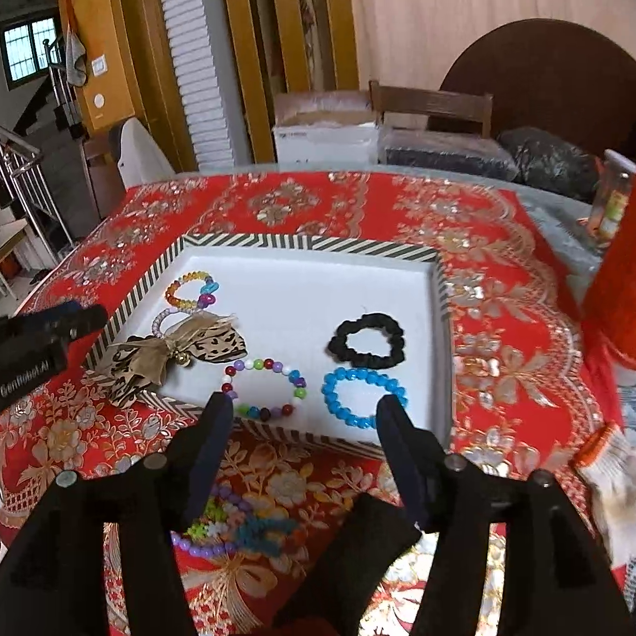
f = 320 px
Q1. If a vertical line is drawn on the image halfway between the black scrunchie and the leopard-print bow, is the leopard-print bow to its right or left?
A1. left

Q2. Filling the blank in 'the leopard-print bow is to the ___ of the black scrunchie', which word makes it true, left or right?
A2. left

